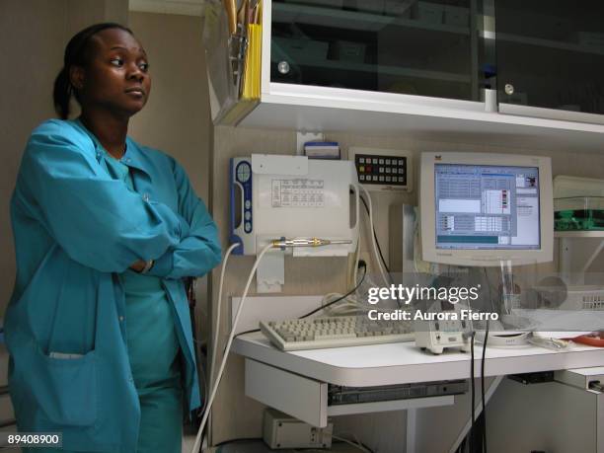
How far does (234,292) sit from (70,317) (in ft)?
1.77

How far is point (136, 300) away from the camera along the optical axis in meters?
1.28

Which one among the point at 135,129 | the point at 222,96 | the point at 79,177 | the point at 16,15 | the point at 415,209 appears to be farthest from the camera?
the point at 135,129

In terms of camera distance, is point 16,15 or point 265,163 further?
point 16,15

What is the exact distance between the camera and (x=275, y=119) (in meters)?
1.55

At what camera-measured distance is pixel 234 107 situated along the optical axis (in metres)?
1.41

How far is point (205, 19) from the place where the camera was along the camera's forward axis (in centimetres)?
166

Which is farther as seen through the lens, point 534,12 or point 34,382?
point 534,12

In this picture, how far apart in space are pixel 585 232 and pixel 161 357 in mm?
1393

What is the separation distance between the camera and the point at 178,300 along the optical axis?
1.33 meters

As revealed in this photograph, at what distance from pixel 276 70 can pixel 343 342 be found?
0.68 m

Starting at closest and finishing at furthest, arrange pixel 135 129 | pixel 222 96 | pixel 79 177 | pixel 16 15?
pixel 79 177 → pixel 222 96 → pixel 16 15 → pixel 135 129

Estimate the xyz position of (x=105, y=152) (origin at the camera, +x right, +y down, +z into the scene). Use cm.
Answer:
(-46, -17, 130)

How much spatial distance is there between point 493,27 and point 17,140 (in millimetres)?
1811

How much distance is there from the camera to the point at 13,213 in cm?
126

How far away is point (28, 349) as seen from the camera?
46.3 inches

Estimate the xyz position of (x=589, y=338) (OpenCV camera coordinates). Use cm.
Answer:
(73, 28, 140)

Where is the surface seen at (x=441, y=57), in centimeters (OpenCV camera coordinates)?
(41, -49, 160)

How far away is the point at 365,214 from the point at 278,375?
67 centimetres

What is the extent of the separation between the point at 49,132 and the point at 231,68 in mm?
444

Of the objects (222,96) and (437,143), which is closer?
(222,96)

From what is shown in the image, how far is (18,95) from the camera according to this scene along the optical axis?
7.28 feet

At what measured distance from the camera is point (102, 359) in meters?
1.17
